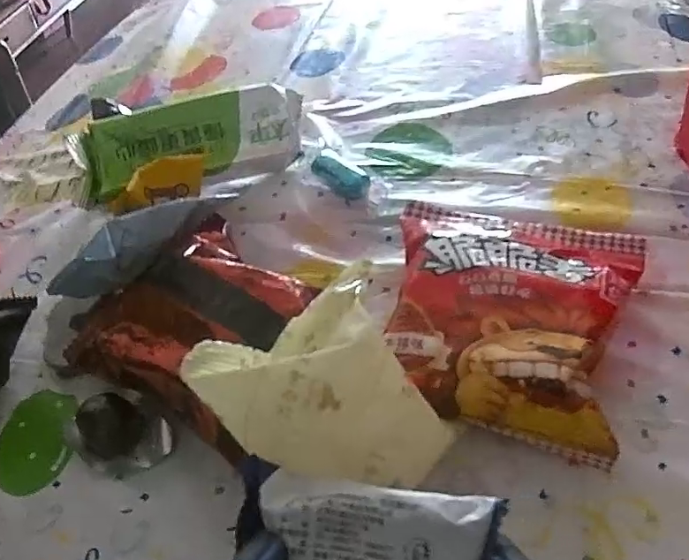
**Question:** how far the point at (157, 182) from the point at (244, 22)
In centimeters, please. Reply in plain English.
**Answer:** ~28.8 cm

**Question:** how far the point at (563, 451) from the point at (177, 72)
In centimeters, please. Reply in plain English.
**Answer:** ~39.4 cm

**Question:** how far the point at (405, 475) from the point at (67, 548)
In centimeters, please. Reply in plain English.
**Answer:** ~12.7 cm

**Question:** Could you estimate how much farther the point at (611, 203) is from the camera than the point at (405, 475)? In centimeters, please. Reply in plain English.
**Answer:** Just about 11.6 cm.

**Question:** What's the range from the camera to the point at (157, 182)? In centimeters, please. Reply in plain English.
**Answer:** I'd estimate 28.9 cm.

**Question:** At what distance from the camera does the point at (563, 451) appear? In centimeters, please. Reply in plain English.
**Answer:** 19.7 cm or so.

